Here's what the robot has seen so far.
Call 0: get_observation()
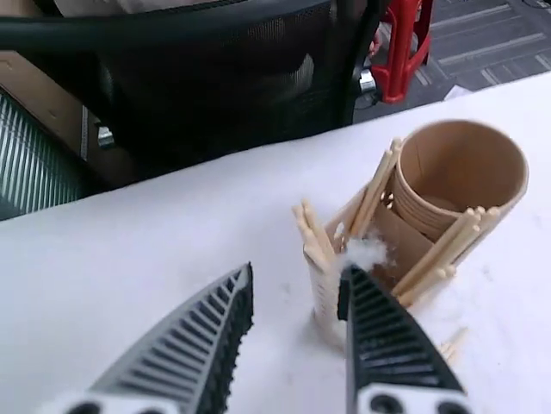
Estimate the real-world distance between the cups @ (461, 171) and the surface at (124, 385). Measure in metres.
0.288
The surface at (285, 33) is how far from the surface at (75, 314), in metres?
0.401
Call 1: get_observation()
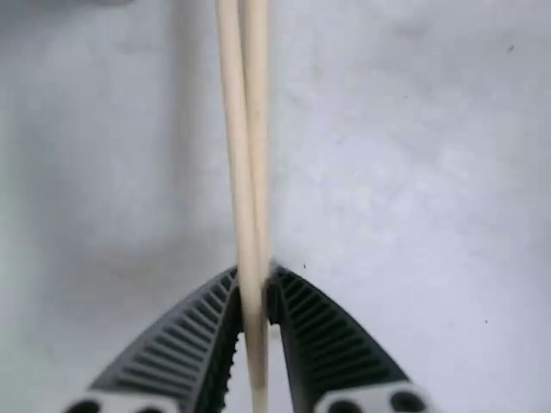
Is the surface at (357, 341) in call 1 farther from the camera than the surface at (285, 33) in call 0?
nope
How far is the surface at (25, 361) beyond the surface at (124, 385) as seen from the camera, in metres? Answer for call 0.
0.298
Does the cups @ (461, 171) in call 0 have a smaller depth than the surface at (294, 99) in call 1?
nope
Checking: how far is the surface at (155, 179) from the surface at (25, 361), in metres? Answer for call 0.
0.230
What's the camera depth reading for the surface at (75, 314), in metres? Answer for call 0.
0.398
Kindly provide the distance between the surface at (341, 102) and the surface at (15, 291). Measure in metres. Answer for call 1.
0.163
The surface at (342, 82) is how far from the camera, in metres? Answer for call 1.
0.136
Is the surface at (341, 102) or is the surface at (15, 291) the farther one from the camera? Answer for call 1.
surface at (15, 291)
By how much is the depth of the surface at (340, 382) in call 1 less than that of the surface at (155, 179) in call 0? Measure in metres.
0.393
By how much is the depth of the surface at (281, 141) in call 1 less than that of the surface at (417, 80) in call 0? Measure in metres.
1.424
